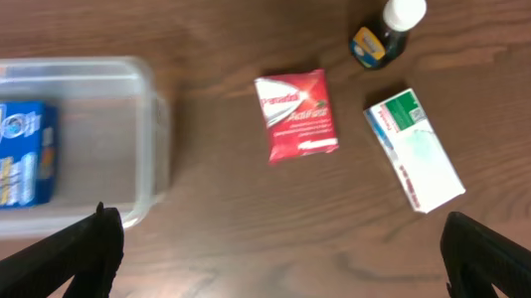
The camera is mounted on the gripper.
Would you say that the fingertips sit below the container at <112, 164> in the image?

Yes.

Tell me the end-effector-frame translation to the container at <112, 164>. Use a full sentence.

You'd move 17.7 cm to the left, 11.2 cm down and 21.1 cm forward.

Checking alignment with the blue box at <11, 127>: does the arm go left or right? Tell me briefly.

Looks like left.

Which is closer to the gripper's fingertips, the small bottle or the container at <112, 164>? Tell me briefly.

The small bottle is the nearer one.

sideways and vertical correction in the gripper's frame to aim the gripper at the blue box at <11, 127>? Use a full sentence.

It's 25.6 cm to the left and 6.3 cm down in the gripper's frame.

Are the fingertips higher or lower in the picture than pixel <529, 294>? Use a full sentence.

In the picture, the fingertips appear higher than pixel <529, 294>.

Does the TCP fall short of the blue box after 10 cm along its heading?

yes

